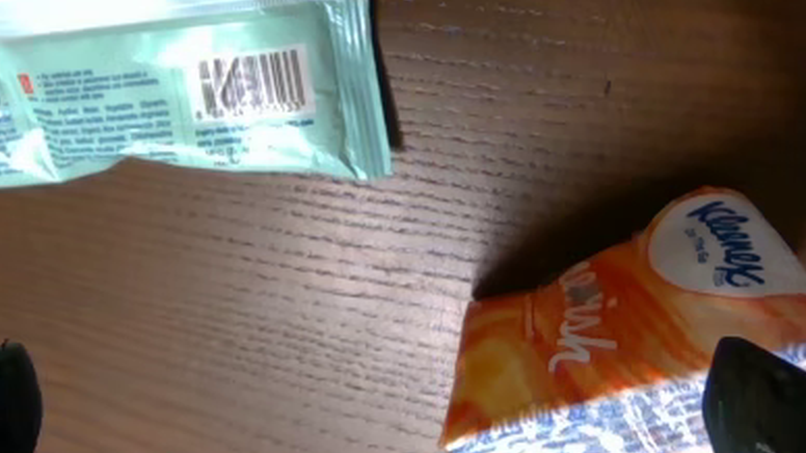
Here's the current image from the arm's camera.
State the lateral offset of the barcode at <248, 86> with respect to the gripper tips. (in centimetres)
Close to 2.6 cm to the left.
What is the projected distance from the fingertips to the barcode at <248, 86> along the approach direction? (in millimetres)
Close to 74 mm.
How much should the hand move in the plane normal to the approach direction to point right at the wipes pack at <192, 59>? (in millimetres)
The alignment correction needed for the wipes pack at <192, 59> in the end effector's frame is 38 mm to the left and 28 mm up.
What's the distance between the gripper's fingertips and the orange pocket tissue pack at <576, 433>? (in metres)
Something like 0.047 m.
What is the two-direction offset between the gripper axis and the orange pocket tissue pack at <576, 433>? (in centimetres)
The gripper should go 3.8 cm to the right and 2.3 cm down.
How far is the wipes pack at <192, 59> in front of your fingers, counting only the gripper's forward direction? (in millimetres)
About 76 mm along the axis.
